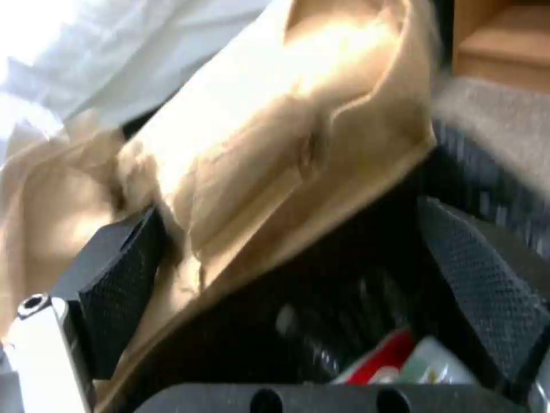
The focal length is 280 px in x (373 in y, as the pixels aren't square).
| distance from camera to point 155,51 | 0.420 meters |
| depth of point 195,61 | 0.461 meters |
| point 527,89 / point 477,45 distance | 0.134 meters |
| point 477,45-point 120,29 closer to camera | point 120,29 |
